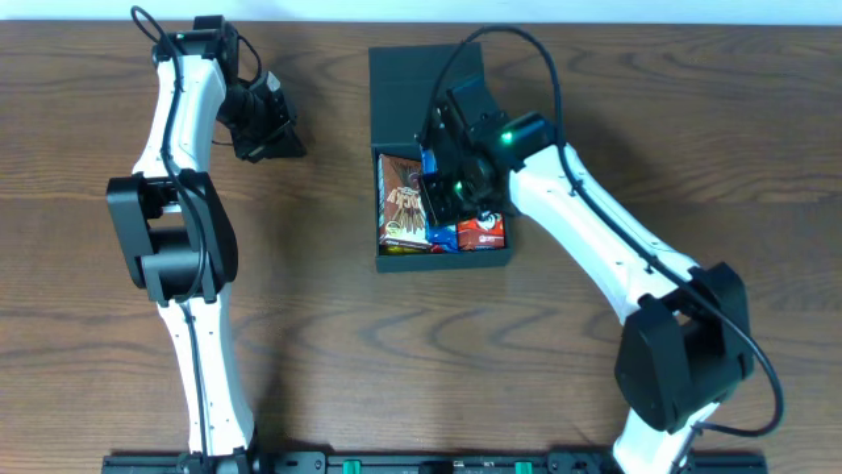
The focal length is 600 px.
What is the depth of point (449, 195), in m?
0.720
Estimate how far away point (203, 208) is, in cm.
56.1
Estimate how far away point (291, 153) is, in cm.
89.6
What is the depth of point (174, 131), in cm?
60.2
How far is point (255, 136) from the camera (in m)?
0.827
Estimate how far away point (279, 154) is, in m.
0.873
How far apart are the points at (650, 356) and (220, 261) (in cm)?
39.9
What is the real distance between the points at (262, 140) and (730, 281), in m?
0.618
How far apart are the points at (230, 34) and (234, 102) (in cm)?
9.8
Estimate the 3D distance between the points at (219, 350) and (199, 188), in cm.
18.3
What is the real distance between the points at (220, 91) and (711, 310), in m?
0.553
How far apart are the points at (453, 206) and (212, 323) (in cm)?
30.2
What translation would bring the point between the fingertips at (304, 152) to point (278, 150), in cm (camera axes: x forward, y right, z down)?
-6.1, -2.6, 0.7
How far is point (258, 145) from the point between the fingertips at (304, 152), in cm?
10.3
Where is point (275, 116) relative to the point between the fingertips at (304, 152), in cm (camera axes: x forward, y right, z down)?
-9.3, -2.2, -3.6
